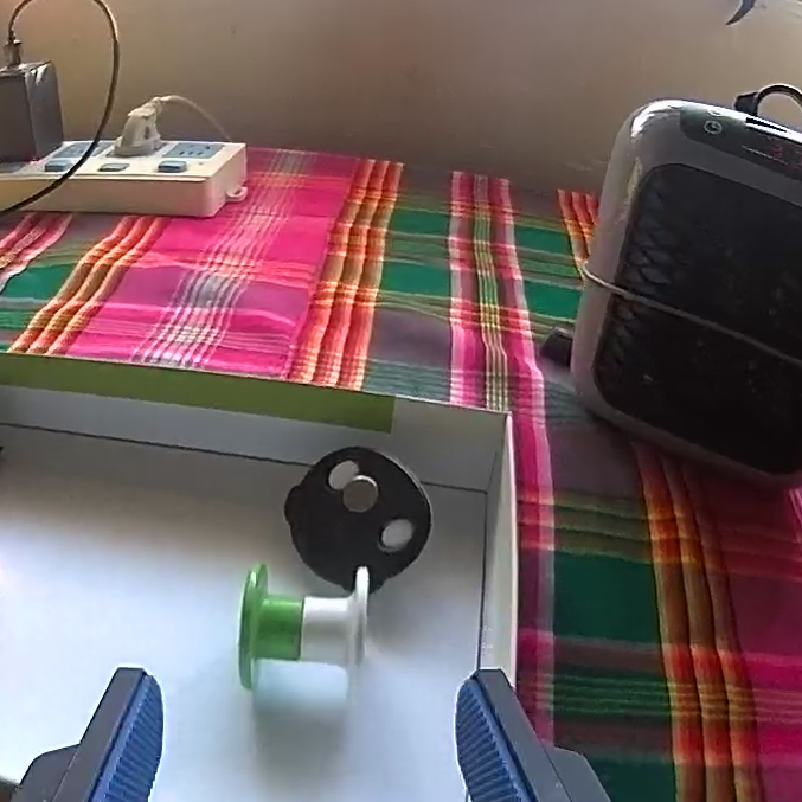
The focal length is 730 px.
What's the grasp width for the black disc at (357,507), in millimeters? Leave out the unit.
41
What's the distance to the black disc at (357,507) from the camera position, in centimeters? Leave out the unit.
20.6
